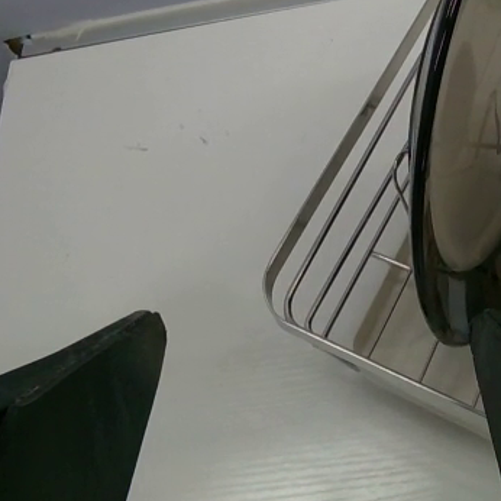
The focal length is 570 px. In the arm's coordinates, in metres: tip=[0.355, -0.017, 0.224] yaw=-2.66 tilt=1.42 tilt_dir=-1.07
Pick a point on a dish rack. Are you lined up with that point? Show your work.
Dish rack: at (338, 284)
Where the gripper would land, going straight down: (370, 462)
Error right in the picture ≈ -0.017 m
Error up in the picture ≈ 0.115 m
Picture right, in the arm's axes = (cos(yaw), sin(yaw)) = (cos(-2.66), sin(-2.66)) = (-0.886, -0.463)
Picture up, in the arm's axes = (-sin(yaw), cos(yaw)) = (0.463, -0.886)
Move = error right × picture right + error up × picture up = -0.017 × (-0.886, -0.463) + 0.115 × (0.463, -0.886) = (0.068, -0.094) m
Goal = tip + move = (0.355, -0.017) + (0.068, -0.094) = (0.423, -0.111) m
Distance to move = √(0.068² + (-0.094)²) = 0.116 m
Lined up (within 0.02 m)? 0.116 ≥ 0.02, so no
